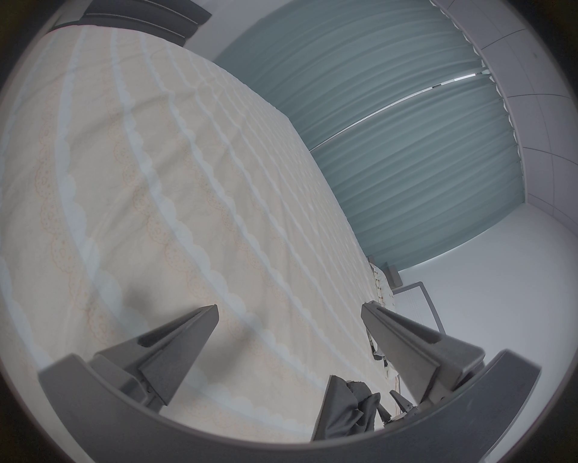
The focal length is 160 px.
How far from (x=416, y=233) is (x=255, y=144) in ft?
6.041

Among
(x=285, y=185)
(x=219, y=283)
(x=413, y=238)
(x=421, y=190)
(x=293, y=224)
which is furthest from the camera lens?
(x=413, y=238)

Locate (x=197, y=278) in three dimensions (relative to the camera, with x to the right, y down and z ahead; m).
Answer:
(-0.079, 0.040, 0.122)

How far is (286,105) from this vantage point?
1.252 m

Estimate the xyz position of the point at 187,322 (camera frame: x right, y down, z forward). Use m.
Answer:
(-0.051, 0.046, 0.064)

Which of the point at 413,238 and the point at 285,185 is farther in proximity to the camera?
the point at 413,238

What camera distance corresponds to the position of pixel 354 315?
431 millimetres

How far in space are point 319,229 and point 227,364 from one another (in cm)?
40.6

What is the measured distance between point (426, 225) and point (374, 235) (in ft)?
1.949

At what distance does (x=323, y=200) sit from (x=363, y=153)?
95.8 cm

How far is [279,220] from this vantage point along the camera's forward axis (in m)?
0.284

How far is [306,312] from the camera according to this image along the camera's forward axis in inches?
9.25

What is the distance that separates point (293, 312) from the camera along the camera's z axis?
8.26 inches

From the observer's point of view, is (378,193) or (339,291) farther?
(378,193)

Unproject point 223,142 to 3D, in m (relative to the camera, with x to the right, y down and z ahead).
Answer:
(-0.109, -0.150, 0.230)

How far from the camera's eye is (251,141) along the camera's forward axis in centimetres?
32.1

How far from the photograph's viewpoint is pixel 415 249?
149.5 cm

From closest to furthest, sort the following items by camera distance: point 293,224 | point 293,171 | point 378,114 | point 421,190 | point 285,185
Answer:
point 293,224
point 285,185
point 293,171
point 378,114
point 421,190

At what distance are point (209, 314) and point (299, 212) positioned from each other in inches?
12.63

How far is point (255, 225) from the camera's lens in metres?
0.221

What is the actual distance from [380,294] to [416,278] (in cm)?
78.8

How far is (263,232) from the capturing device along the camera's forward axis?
0.229m

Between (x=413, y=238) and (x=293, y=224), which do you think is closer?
(x=293, y=224)
